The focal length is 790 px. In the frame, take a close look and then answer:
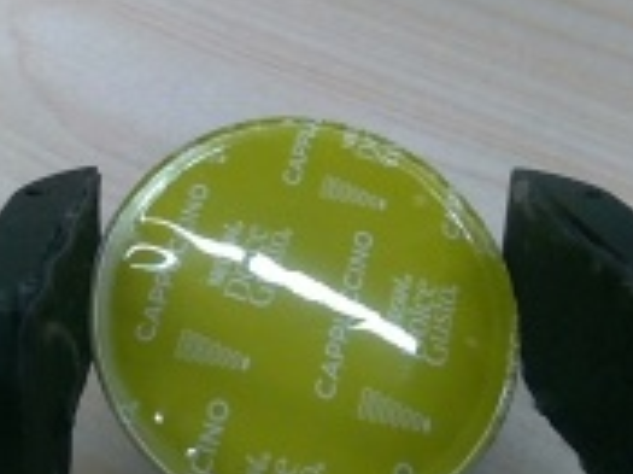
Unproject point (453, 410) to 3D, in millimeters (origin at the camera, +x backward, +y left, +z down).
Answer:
(-82, -13, 17)

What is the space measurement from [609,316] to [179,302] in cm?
4.2

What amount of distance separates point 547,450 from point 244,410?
6.8 cm

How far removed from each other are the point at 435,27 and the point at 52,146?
0.08 m

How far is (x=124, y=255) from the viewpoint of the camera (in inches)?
3.30

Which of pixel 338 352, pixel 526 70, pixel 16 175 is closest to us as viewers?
pixel 338 352

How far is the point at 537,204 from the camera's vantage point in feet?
0.29

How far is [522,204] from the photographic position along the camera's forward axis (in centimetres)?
9.0

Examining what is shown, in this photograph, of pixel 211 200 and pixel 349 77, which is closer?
pixel 211 200

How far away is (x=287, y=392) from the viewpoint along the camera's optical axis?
80 mm

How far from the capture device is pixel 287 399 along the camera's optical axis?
0.08 meters

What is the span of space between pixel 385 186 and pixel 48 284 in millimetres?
38

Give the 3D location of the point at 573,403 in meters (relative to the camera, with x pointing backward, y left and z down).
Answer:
(-0.084, -0.026, 0.017)

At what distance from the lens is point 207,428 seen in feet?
0.26

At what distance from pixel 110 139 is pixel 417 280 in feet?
0.26

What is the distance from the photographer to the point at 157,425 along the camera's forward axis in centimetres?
7.9

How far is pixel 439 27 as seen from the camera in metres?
0.16

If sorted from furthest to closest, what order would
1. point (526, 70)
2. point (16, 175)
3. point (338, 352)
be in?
point (526, 70) → point (16, 175) → point (338, 352)

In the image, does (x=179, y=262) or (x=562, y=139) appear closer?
(x=179, y=262)

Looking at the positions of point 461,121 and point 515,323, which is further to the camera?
point 461,121

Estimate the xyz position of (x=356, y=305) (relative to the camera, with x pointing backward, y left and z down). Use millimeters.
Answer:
(-83, -4, 7)

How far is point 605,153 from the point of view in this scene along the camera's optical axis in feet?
0.50
